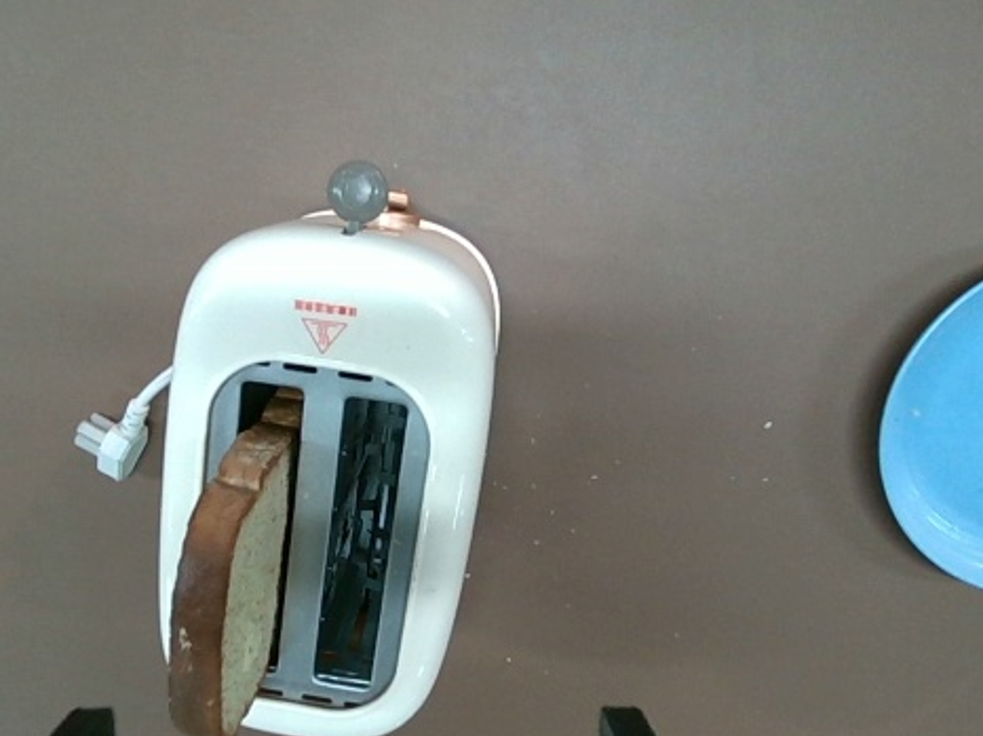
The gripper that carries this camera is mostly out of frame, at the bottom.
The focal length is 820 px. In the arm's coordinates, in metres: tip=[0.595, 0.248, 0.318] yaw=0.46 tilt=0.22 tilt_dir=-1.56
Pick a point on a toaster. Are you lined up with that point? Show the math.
Toaster: at (336, 481)
Spot straight below the gripper: (425, 455)
Gap right in the image ≈ -0.037 m
Gap up in the image ≈ -0.013 m
Image right, in the arm's axes = (cos(yaw), sin(yaw)) = (cos(0.46), sin(0.46)) = (0.896, 0.444)
Image up, in the arm's axes = (-sin(yaw), cos(yaw)) = (-0.444, 0.896)
Move = gap right × image right + gap up × image up = -0.037 × (0.896, 0.444) + (-0.013) × (-0.444, 0.896) = (-0.027, -0.028) m
Goal = tip + move = (0.595, 0.248) + (-0.027, -0.028) = (0.568, 0.220) m
Distance to move = √((-0.027)² + (-0.028)²) = 0.039 m
Lined up (within 0.02 m)? 0.039 ≥ 0.02, so no
